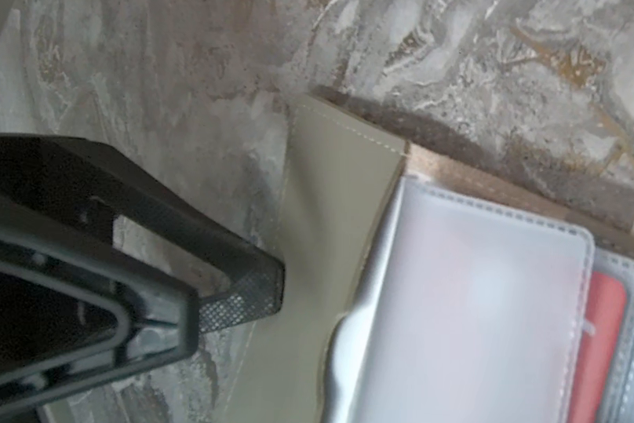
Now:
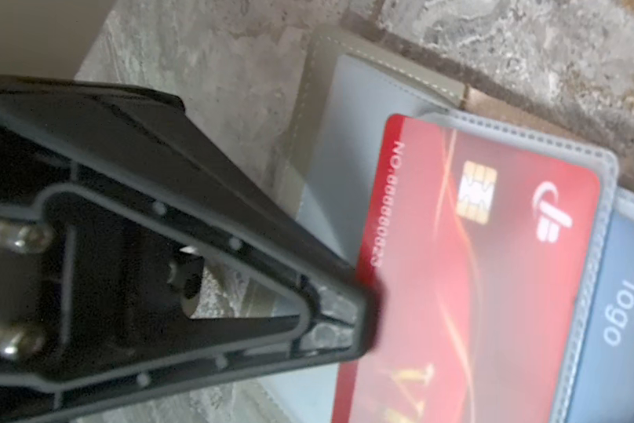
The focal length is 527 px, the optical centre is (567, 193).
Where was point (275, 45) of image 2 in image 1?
[249, 108]
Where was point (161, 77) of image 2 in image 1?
[144, 137]
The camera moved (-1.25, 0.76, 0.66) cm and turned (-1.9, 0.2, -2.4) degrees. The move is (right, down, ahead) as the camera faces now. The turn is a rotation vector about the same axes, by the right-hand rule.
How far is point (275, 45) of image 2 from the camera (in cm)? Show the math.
Match in image 1: (249, 108)
Lens distortion: small, but non-square pixels can throw off triangulation
Depth ≈ 17.1 cm
